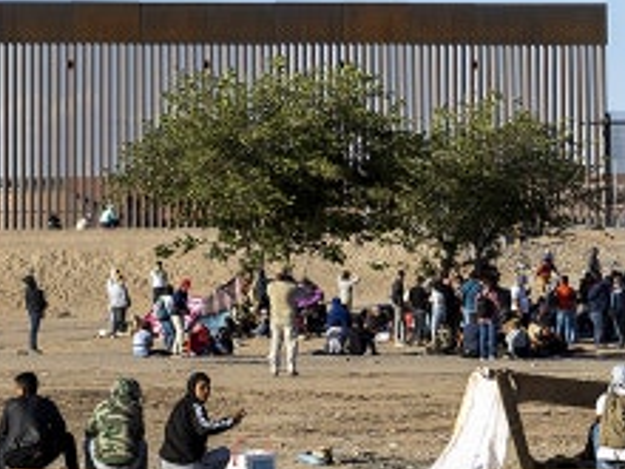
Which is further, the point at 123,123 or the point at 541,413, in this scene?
the point at 123,123

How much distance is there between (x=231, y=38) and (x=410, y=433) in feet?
117

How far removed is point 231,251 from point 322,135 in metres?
2.43

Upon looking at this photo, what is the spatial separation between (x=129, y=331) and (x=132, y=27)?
20821 millimetres

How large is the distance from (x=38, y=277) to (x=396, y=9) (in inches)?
525

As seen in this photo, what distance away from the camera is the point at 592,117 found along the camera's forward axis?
5982cm

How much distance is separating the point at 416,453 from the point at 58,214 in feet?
123

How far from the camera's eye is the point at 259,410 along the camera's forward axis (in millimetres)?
25927

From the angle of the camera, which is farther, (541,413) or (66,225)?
(66,225)

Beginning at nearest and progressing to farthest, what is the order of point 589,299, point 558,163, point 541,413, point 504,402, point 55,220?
1. point 504,402
2. point 541,413
3. point 589,299
4. point 558,163
5. point 55,220

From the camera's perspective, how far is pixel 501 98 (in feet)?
174

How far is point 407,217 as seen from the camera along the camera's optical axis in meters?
43.0

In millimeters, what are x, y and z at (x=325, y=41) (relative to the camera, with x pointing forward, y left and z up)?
(59276, -295, 4453)

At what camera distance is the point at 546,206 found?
45.8 metres

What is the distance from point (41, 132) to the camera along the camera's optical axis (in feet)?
196

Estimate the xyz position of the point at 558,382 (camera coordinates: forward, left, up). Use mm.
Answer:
(19946, -1907, -1146)

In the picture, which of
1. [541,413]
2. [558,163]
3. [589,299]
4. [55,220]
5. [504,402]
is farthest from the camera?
[55,220]

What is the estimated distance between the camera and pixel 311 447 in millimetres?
22573

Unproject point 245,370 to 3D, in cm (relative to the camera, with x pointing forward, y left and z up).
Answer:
(3106, 80, -164)

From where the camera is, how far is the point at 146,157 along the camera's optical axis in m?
45.2

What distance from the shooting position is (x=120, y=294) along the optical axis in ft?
126

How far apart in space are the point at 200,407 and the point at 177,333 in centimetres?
1545
